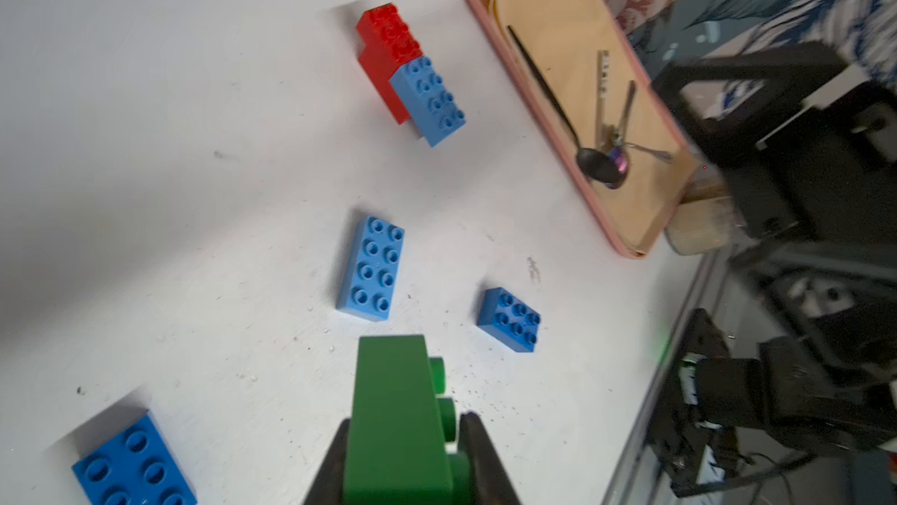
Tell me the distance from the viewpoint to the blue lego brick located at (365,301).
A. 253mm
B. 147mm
A.
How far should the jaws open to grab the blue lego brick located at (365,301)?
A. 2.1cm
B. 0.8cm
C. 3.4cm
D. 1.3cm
C.
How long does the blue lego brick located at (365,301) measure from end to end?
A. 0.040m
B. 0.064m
B.
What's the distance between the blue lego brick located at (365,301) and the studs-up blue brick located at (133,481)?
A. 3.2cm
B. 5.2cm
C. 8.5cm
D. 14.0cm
D.
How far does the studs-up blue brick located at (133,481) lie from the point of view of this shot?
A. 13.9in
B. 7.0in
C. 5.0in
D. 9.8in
B.
